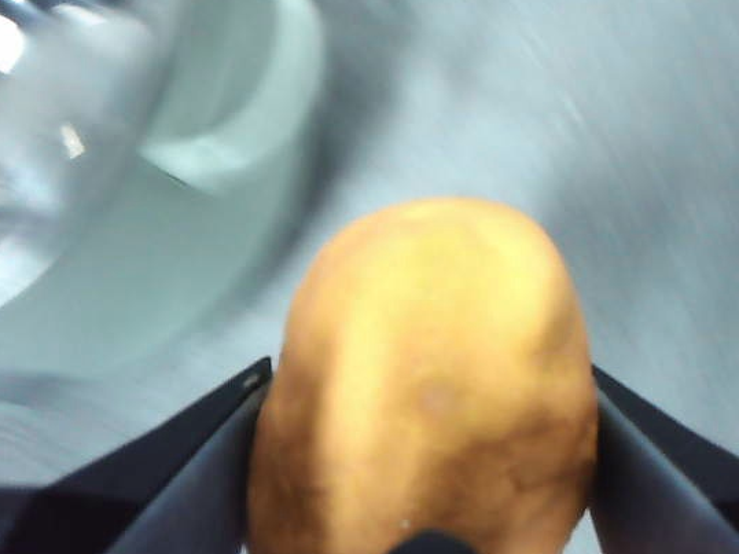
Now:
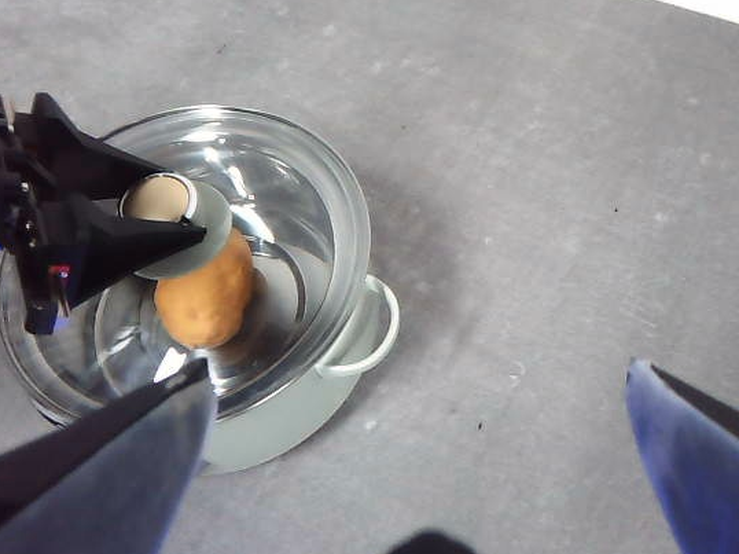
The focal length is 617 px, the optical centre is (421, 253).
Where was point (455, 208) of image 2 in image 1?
out of view
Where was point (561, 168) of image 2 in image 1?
out of view
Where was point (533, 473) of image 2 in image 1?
[623, 280]
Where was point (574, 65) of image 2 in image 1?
out of view
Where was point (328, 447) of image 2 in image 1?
[285, 300]
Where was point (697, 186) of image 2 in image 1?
out of view
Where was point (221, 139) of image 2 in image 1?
out of view
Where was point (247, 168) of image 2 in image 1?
out of view
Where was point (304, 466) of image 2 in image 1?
[253, 336]
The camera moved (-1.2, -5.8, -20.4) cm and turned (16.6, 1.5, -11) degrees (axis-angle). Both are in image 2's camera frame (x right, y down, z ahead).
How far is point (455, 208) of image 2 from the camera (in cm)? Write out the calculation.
Match in image 1: out of view, so can't triangulate
Depth ~ 58.2 cm
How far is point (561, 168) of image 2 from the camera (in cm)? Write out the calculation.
Match in image 1: out of view, so can't triangulate
Depth ~ 59.9 cm
